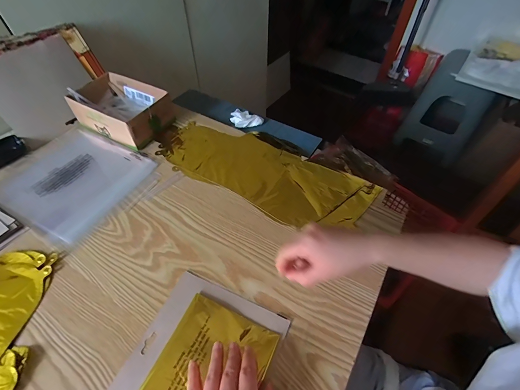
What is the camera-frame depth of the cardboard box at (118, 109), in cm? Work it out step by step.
Opposite edges: (67, 88), (168, 125)
True span across the view ≈ 23.9 cm
Span in the image = √((168 - 67)² + (125 - 88)²) = 108 px
Focal length ≈ 270 px
Depth = focal length · true span / span in the image = 270 · 23.9 / 108 = 59.8 cm
